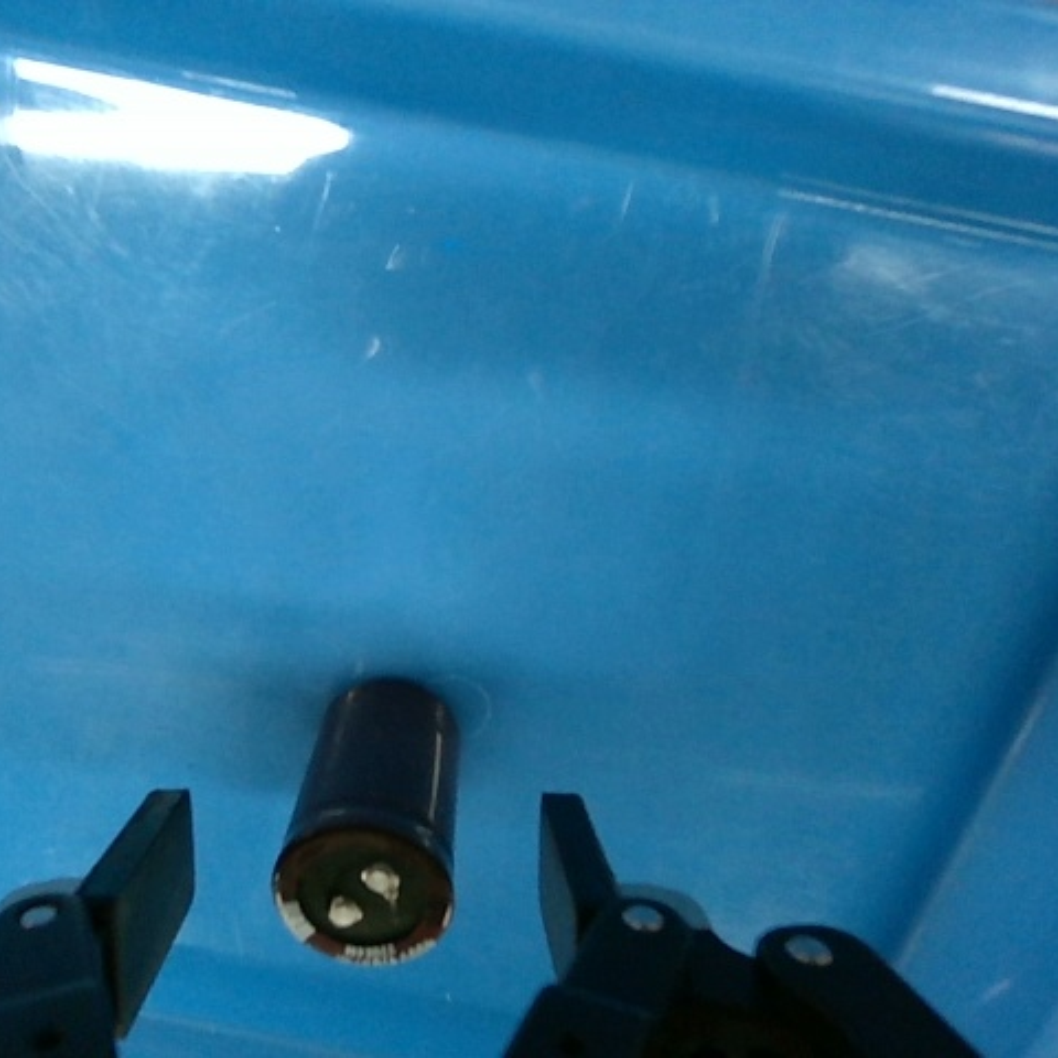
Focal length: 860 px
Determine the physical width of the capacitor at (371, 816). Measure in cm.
2.8 cm.
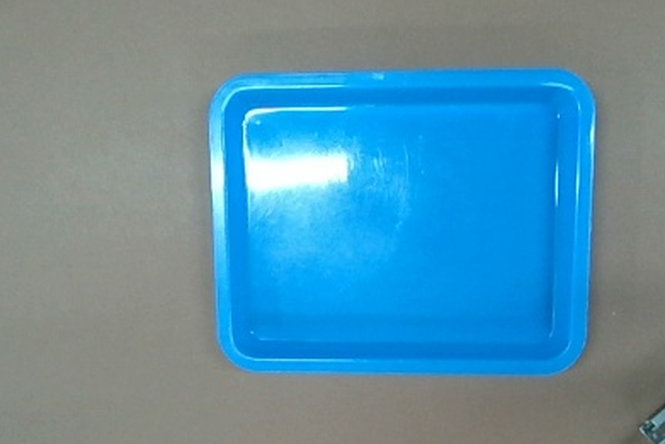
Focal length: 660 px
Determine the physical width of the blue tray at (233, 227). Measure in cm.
33.6 cm.
